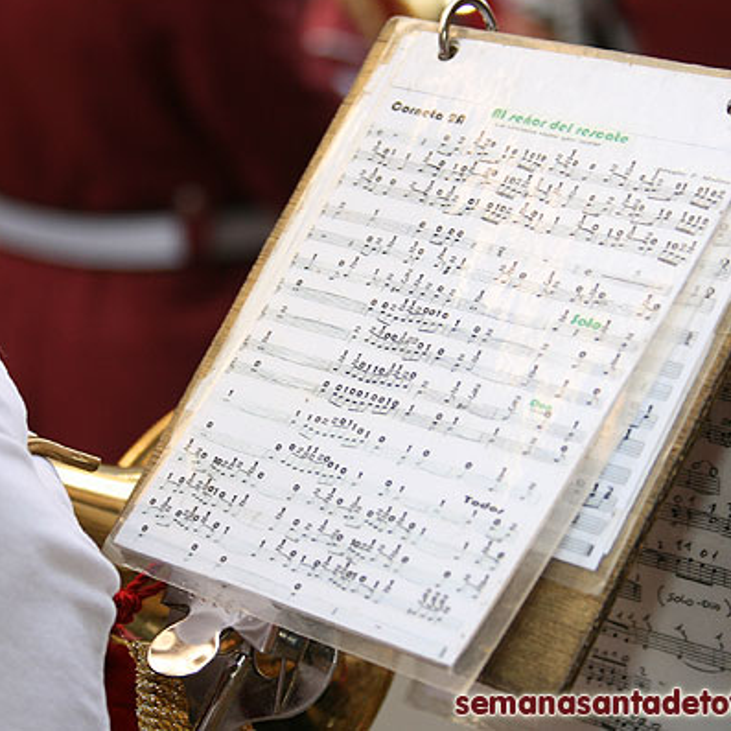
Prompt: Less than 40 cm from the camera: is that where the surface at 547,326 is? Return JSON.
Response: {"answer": false}

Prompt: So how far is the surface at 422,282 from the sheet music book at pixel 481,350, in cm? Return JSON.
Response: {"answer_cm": 3.4}

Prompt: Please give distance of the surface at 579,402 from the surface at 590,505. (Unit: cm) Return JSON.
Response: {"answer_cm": 3.1}

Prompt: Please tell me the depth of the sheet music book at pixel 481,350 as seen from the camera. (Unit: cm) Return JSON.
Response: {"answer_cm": 71.1}

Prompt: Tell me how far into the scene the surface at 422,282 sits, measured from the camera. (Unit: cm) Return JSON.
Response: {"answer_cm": 73.1}

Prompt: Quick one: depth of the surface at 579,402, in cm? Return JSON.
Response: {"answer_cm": 69.3}

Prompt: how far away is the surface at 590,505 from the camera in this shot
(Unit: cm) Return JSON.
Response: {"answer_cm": 68.3}

